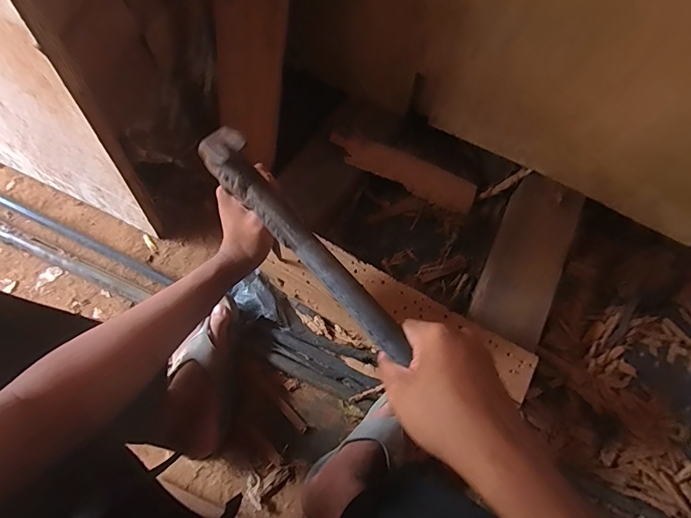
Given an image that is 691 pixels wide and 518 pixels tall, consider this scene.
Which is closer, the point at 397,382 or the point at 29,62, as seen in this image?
the point at 397,382

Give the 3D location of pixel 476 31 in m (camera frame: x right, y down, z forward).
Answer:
(0.184, -0.320, 0.590)

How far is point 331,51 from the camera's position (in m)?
0.743

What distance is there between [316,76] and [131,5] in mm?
312

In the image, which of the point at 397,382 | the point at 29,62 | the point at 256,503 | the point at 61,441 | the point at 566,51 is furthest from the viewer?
the point at 256,503

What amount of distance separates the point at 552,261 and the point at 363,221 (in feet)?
1.104

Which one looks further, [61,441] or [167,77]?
[167,77]

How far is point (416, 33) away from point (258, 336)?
555mm

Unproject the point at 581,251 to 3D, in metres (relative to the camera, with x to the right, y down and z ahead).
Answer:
(0.447, -0.015, 0.793)

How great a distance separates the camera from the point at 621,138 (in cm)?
62.0

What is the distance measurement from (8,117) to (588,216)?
1037 mm

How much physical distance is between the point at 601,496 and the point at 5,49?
104.2cm

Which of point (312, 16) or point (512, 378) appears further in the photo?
point (312, 16)

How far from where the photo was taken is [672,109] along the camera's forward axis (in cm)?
55.5

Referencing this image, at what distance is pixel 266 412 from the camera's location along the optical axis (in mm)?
724

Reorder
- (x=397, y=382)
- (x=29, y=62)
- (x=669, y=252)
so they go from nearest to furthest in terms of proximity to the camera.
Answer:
(x=397, y=382) → (x=29, y=62) → (x=669, y=252)

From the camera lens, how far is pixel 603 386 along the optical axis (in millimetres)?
707

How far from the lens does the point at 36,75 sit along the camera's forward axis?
528mm

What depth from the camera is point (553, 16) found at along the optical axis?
53.0 cm

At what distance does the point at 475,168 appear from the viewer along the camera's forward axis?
0.855 metres

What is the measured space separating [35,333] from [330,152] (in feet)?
1.702

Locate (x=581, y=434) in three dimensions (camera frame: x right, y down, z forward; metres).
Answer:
(0.385, 0.286, 0.682)

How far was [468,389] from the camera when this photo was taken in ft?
0.900
